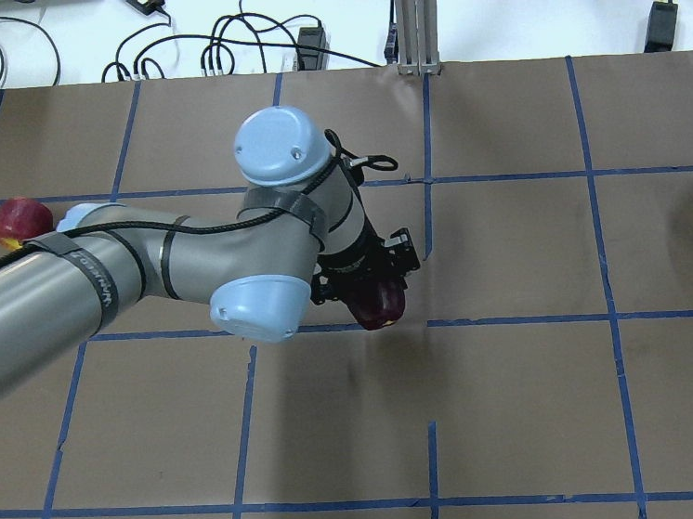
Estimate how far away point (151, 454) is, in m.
0.830
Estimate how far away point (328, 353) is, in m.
0.873
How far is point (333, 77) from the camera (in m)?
1.087
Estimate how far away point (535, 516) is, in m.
0.771
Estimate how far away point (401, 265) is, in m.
0.792
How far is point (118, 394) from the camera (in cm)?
86.7
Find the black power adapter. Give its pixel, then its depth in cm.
(307, 59), 116.9 cm
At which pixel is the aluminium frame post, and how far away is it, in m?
(417, 26), 0.981 m
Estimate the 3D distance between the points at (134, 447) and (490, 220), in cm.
57.4
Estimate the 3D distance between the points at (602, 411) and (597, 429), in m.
0.026
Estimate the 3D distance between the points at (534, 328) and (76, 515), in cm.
62.7
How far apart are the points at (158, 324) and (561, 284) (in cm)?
56.5
